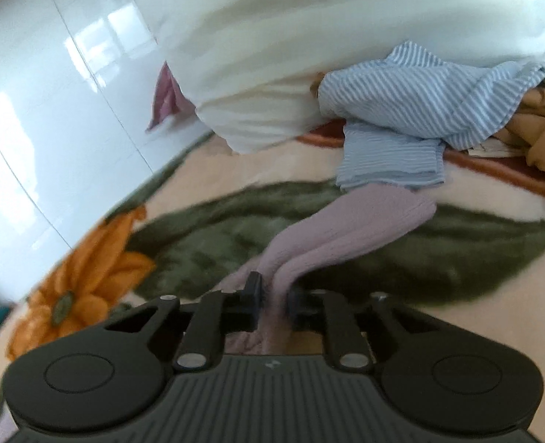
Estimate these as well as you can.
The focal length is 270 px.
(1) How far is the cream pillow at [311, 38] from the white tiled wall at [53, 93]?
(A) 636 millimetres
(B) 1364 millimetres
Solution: (A)
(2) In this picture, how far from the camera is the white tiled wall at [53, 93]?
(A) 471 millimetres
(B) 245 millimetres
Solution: (A)
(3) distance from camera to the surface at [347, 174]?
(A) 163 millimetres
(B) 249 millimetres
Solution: (B)
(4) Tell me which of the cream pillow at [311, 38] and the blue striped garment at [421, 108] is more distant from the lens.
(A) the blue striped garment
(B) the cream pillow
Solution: (B)
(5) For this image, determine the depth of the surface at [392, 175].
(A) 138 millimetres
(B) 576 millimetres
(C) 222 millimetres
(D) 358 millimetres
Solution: (C)
